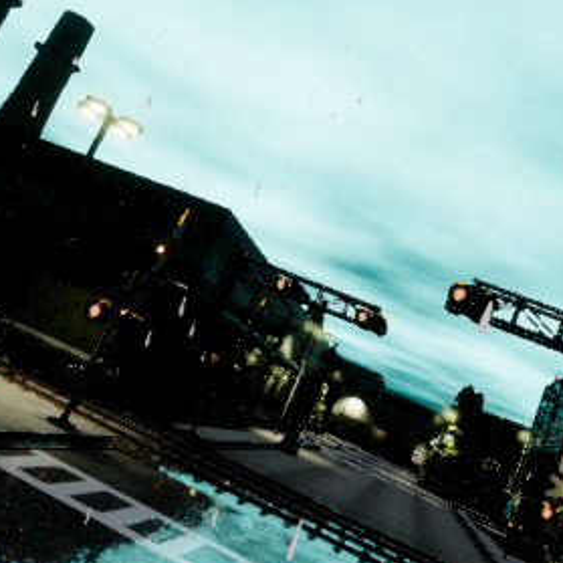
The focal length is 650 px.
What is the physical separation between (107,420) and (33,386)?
321 centimetres

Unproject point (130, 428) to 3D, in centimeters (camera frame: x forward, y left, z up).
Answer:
(2476, 552, -543)

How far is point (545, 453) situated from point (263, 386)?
25.0m

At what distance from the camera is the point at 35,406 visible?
21410 millimetres

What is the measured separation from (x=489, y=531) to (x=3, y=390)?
4751cm

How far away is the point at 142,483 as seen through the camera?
61.1 feet

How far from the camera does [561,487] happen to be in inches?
1101

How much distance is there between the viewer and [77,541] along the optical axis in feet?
39.2

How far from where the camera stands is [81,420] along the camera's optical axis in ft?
74.0

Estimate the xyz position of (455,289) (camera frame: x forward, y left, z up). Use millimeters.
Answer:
(19371, -5329, -233)

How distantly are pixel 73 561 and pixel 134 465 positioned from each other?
31.9ft

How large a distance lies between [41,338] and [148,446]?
29.9 feet

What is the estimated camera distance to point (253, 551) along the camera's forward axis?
16.5 metres

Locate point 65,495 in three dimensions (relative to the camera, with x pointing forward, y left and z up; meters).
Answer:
(14.37, 4.54, -4.53)

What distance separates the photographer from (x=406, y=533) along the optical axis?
108 feet

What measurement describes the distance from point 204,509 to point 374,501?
25532 mm

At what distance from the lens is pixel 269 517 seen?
20.8 m

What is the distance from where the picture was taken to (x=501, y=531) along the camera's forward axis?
207 feet
